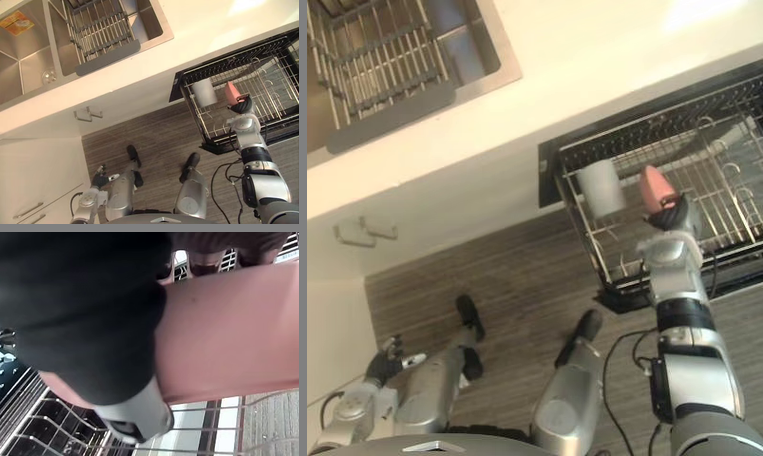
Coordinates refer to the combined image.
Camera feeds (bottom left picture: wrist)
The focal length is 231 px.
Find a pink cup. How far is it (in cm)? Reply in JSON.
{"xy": [286, 328], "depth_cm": 7.9}
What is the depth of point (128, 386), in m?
0.068
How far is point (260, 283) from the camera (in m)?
0.081
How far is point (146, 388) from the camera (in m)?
0.074
